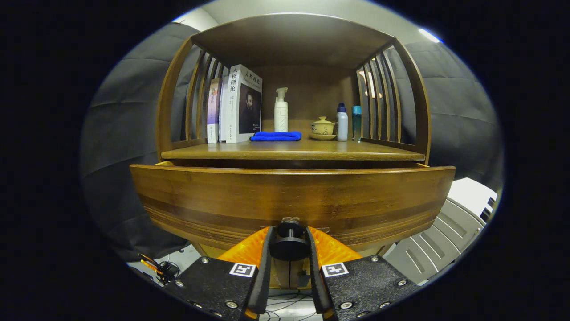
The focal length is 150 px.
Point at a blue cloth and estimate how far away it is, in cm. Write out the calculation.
Position in the image: (262, 136)
Edge pixels: (252, 136), (301, 136)
Span in the image = 301 - 252 = 49 px
Real span ≈ 14.0 cm
Depth = focal length × real span / span in the image = 150 × 14.0 / 49 = 42.9 cm
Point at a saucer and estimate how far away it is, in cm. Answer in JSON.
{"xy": [323, 137], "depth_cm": 42.4}
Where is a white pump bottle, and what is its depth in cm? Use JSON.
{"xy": [282, 107], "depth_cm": 42.0}
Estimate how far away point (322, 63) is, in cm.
43.5
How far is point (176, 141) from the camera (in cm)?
25.7
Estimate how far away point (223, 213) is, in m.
0.143
